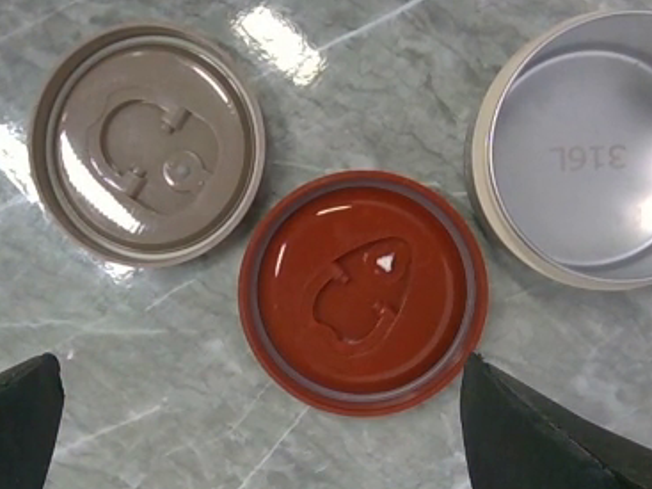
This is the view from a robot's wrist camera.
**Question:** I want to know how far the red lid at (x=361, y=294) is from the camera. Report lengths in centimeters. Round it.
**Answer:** 34 cm

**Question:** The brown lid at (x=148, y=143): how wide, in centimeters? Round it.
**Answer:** 11 cm

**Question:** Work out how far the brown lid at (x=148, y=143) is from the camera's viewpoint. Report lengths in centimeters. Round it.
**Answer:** 35 cm

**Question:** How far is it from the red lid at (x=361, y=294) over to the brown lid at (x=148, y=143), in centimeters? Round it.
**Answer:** 13 cm

